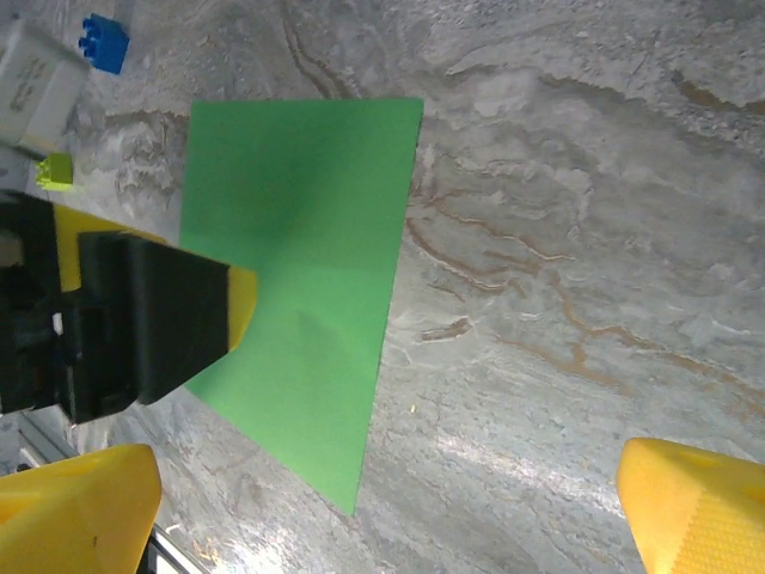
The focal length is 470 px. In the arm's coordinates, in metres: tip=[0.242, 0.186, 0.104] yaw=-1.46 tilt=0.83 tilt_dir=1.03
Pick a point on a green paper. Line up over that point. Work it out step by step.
Green paper: pixel (295, 188)
Spot straight below the gripper: (558, 390)
Offset right in the image ≈ -0.135 m
Offset up in the image ≈ 0.092 m
Image right, in the arm's axes = (cos(yaw), sin(yaw)) = (cos(-1.46), sin(-1.46)) = (0.111, -0.994)
Image up, in the arm's axes = (-sin(yaw), cos(yaw)) = (0.994, 0.111)
Move = offset right × image right + offset up × image up = -0.135 × (0.111, -0.994) + 0.092 × (0.994, 0.111) = (0.076, 0.144) m
New position = tip + move = (0.242, 0.186) + (0.076, 0.144) = (0.318, 0.330) m
Length of the move = √(0.076² + 0.144²) = 0.163 m
Already lined up (within 0.02 m)? 0.163 ≥ 0.02, so no
